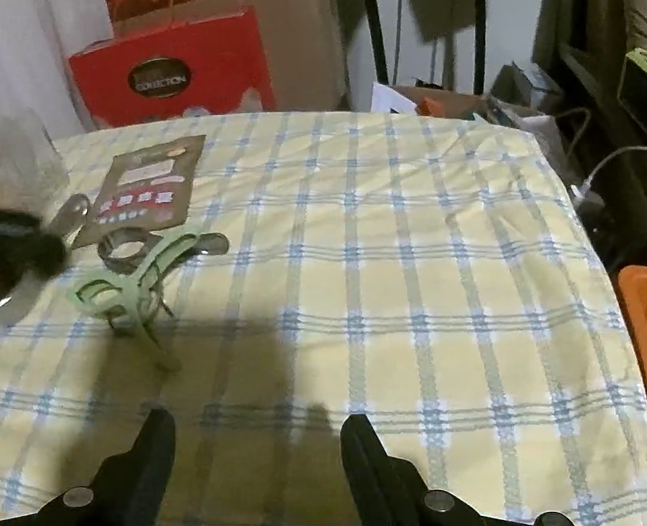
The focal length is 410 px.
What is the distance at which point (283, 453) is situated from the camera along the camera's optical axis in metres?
0.137

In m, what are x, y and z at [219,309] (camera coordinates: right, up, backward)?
(-0.049, -0.022, -0.189)

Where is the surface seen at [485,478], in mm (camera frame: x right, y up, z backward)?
(61, -74, -125)

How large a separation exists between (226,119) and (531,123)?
0.524m

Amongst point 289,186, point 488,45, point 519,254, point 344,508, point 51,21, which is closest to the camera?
point 344,508

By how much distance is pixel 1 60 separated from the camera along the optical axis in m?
0.379

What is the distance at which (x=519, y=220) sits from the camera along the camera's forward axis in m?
0.222

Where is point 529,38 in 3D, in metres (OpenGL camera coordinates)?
(0.527, 0.563, -0.820)

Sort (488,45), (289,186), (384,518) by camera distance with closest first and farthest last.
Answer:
(384,518), (289,186), (488,45)

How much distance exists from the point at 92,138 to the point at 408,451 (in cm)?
41.6

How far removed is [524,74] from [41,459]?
97.5 centimetres

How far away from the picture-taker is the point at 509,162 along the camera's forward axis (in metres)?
0.264

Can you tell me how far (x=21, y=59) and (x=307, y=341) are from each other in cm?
56.9

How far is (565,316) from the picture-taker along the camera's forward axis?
172 millimetres

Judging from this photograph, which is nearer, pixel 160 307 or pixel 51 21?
pixel 160 307

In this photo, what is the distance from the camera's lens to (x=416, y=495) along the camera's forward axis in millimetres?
74

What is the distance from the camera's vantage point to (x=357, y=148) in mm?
291

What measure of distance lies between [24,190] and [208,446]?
0.300m

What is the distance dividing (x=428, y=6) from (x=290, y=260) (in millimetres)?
938

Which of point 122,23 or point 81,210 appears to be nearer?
point 81,210

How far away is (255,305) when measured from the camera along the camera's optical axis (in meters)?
0.190

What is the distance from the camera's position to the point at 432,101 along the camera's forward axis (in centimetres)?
65.4

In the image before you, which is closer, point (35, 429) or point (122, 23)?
point (35, 429)
